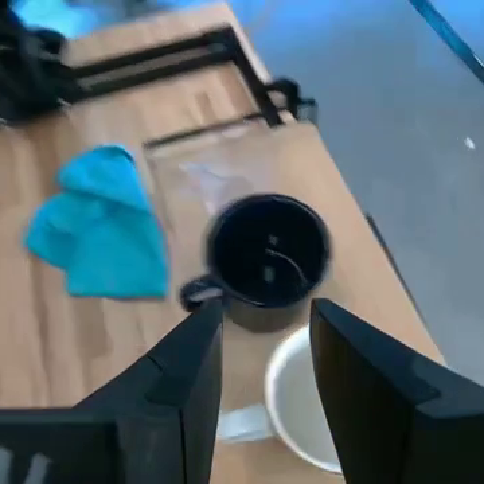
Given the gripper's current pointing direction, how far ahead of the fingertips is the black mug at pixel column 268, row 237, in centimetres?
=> 26.8 centimetres
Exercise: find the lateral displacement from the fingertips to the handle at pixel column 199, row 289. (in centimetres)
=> left: 3.6 centimetres
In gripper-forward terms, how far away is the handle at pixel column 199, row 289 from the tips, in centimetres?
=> 22.5 centimetres
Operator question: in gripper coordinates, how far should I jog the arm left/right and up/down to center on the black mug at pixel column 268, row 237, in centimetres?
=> right: 2.3 centimetres, down: 7.6 centimetres
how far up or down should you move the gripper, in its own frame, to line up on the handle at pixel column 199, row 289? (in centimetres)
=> down: 10.6 centimetres
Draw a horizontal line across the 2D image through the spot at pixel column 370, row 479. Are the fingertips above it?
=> yes
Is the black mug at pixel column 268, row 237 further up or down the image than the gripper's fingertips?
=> up
